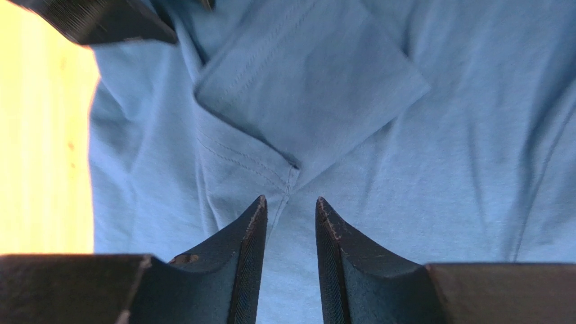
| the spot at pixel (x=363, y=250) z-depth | 8.1 centimetres. |
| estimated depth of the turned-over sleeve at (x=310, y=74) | 16.8 centimetres. |
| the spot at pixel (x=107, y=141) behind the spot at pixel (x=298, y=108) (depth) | 3.4 centimetres. |
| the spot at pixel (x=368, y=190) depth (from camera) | 18.0 centimetres. |
